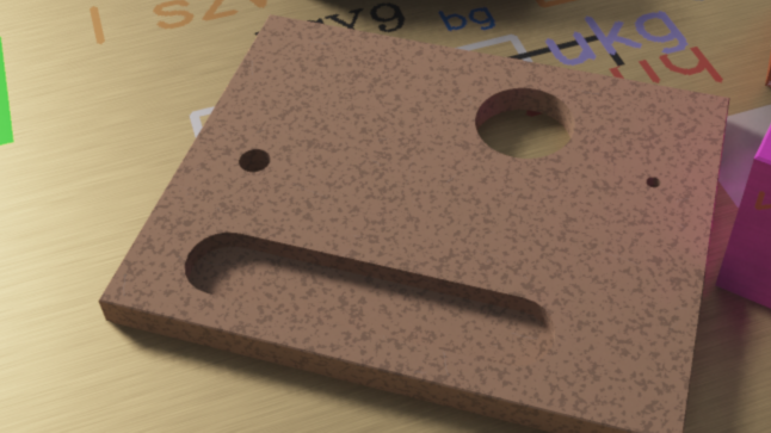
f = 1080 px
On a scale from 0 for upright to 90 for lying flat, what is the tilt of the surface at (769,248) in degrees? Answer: 0 degrees.
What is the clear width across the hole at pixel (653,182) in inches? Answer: 0.2 in.
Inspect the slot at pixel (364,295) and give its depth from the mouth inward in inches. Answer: 0.3 in.
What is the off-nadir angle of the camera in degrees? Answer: 40 degrees.
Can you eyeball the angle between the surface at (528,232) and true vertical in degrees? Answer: 90 degrees.
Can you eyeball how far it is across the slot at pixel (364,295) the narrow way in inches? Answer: 1.0 in.
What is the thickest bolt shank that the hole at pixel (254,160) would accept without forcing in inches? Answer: 0.5 in.
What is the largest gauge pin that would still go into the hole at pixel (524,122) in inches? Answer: 1.5 in.
